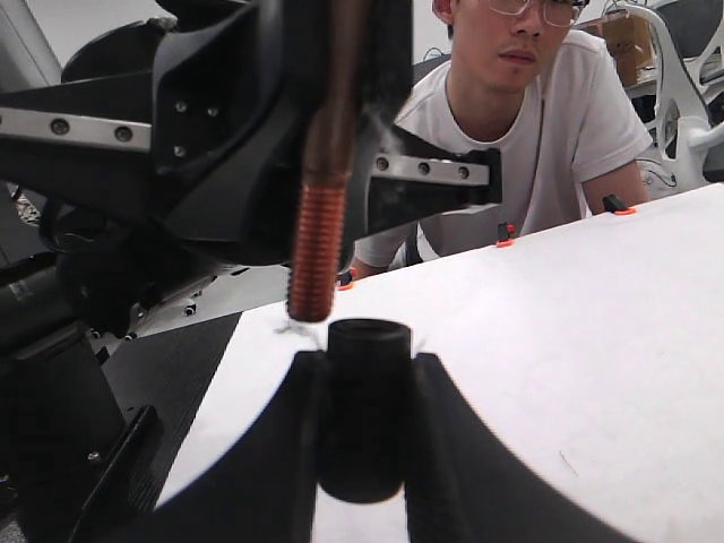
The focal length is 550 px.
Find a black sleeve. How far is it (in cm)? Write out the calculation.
Position in the image: (362, 413)
Edge pixels: (364, 504), (372, 320)
Apparent size = √((372 - 364)² + (504 - 320)²) = 184 px
Real size ≈ 3.4 cm
Distance = focal length × real size / apparent size = 550 × 3.4 / 184 = 10.2 cm
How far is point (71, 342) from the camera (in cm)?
39.2
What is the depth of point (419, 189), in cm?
18.9
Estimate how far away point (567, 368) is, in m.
0.38
